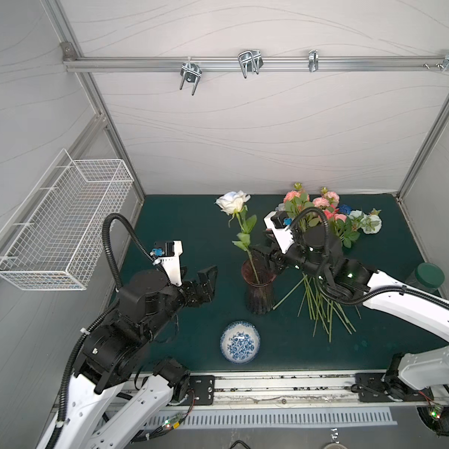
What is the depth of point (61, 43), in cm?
77.6
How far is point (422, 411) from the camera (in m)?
0.737
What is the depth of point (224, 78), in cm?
87.4
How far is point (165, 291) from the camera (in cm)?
44.3
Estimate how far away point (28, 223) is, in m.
0.622
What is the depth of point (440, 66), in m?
0.808
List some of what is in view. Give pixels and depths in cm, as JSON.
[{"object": "white wire basket", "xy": [56, 245], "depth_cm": 68.5}, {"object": "blue white porcelain bowl", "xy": [240, 341], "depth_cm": 83.1}, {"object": "aluminium crossbar rail", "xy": [70, 63], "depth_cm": 79.2}]
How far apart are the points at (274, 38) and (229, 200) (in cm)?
51.8
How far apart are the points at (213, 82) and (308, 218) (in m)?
0.591
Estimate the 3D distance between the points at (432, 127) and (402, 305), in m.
0.829
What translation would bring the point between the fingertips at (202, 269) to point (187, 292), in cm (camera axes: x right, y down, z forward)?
-1.0, 2.8, -9.8
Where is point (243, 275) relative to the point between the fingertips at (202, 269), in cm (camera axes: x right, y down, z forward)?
8.9, 3.3, 9.2
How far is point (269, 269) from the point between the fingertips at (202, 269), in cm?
15.8
